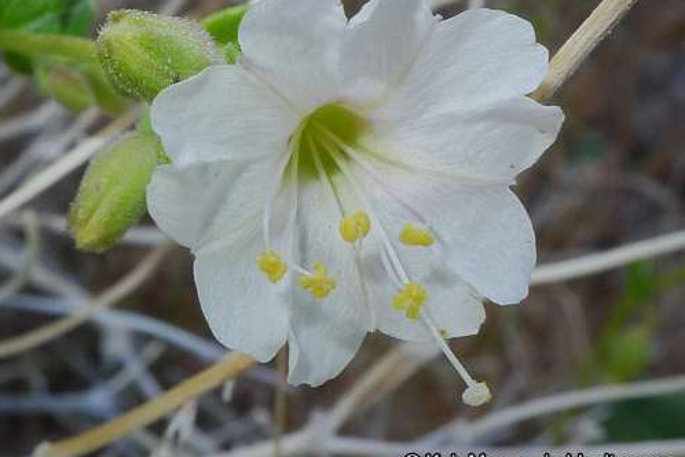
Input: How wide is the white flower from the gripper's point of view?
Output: The white flower: about 1.5 centimetres.
